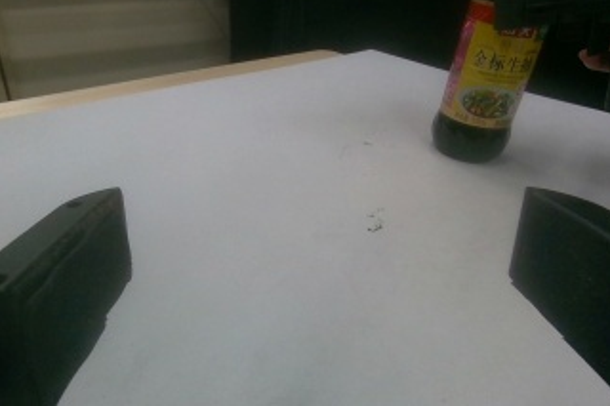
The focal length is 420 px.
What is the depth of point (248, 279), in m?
0.22
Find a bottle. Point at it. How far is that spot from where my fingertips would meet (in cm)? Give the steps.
Where the fingertips would meet: pixel (313, 204), depth ≈ 11.4 cm
Bottle: pixel (496, 54), depth ≈ 32.1 cm
Forward = object depth - fingertip depth = 32.1 - 11.4 = 20.7 cm
Right of the fingertips ≈ 16.0 cm
Down from the fingertips ≈ -10.4 cm
Distance = √(forward² + right² + down²) = √(20.7² + 16.0² + (-10.4)²) = 28.2 cm
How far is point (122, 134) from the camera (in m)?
0.36
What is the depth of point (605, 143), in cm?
43.3
